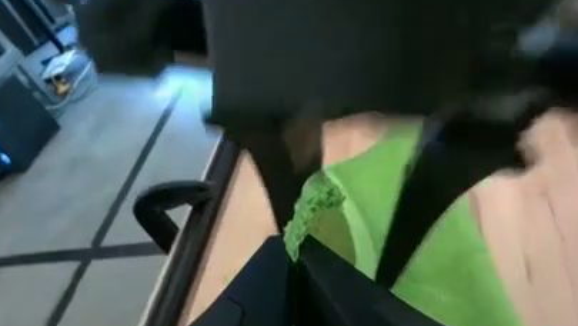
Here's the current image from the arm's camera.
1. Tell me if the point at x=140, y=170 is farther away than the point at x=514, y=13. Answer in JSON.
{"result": true}
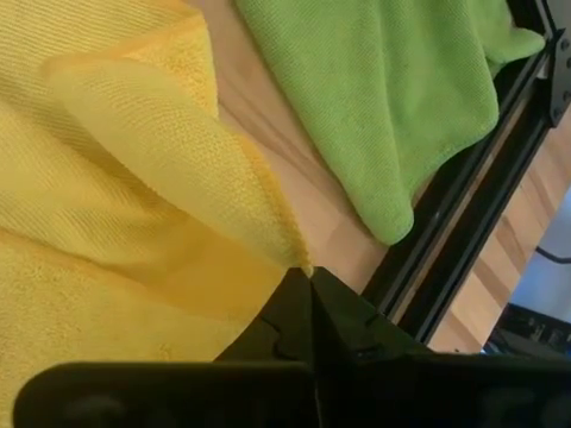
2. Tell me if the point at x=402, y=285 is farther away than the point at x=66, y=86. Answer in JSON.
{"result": true}
